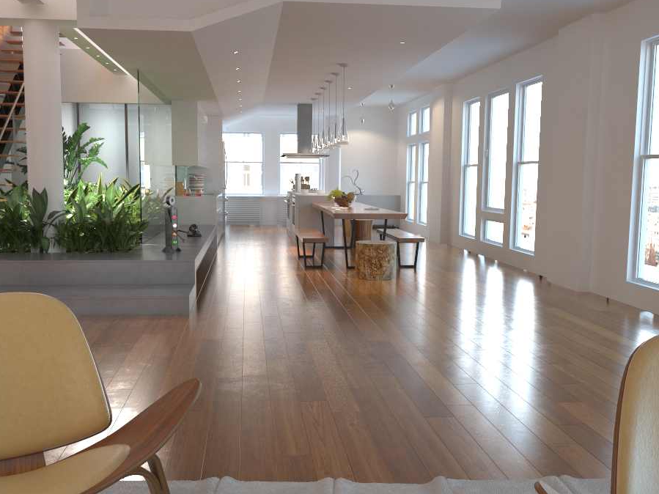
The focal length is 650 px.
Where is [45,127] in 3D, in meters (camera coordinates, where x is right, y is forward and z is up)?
(-2.72, 6.17, 1.15)

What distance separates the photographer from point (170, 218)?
6408 mm

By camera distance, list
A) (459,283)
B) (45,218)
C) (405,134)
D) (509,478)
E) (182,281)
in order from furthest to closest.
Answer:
1. (405,134)
2. (459,283)
3. (45,218)
4. (182,281)
5. (509,478)

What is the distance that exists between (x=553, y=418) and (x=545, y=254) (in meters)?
4.76

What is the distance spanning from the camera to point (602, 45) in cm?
635

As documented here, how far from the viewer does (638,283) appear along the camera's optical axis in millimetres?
5864

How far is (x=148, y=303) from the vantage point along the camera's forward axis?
206 inches

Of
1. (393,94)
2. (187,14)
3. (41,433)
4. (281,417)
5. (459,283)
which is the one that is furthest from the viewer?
(393,94)

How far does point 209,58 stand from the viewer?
21.1ft

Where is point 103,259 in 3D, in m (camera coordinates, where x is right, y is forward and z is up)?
(-2.04, 5.82, -0.11)

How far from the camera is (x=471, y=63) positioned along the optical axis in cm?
906

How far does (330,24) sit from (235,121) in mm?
8584

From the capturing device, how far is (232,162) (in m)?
15.1

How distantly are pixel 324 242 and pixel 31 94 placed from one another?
3582mm

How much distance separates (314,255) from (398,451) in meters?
6.53

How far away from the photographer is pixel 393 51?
729 cm

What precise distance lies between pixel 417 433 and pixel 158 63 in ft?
16.7

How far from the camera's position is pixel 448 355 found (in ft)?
13.6

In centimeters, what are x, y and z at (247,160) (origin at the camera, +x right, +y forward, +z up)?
(-193, 1521, 202)

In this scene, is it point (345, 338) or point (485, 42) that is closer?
point (345, 338)

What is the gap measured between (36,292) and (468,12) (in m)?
4.32

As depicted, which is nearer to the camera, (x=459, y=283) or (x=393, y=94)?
(x=459, y=283)
